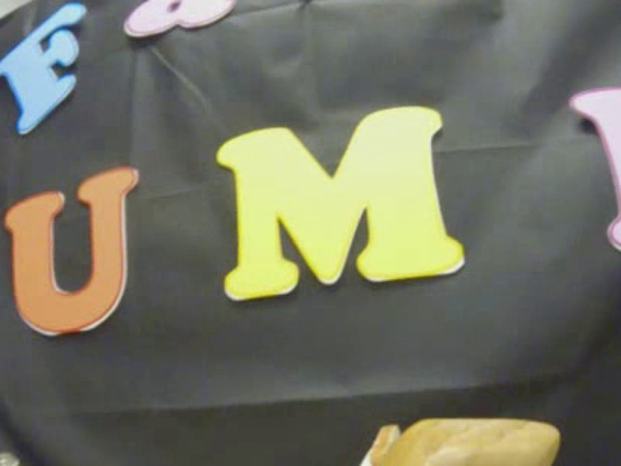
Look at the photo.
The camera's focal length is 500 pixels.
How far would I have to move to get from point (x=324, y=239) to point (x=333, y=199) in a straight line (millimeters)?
68
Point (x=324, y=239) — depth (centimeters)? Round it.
71
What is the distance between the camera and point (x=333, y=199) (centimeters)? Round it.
72
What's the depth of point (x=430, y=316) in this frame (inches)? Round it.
26
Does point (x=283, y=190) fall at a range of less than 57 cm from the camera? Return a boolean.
false
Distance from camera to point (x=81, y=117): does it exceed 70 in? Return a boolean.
false
